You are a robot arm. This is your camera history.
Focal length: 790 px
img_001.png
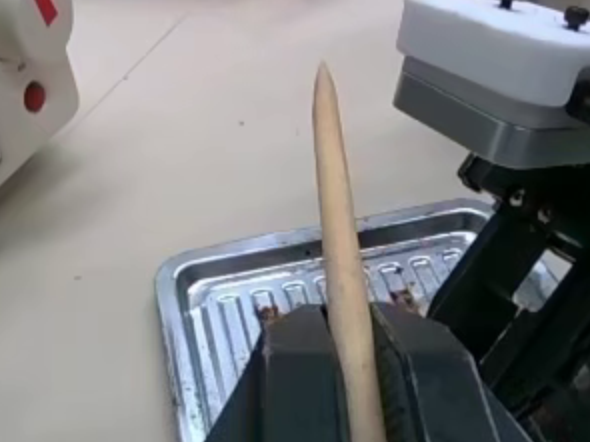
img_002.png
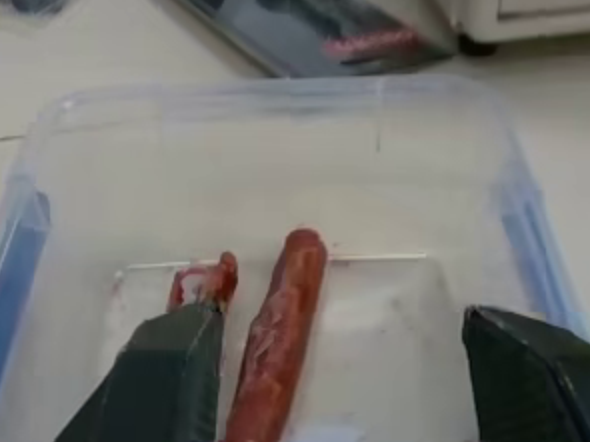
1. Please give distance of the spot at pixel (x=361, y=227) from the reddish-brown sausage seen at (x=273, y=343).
2.7 in
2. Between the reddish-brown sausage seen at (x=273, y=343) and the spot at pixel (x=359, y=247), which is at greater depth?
the spot at pixel (x=359, y=247)
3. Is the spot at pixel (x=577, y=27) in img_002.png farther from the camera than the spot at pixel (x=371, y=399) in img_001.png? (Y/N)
Y
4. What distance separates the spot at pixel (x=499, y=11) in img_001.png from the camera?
7.4 in
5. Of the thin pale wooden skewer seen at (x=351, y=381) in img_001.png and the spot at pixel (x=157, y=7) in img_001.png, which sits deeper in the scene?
the spot at pixel (x=157, y=7) in img_001.png
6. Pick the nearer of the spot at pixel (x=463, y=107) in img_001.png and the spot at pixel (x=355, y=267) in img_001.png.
the spot at pixel (x=355, y=267) in img_001.png
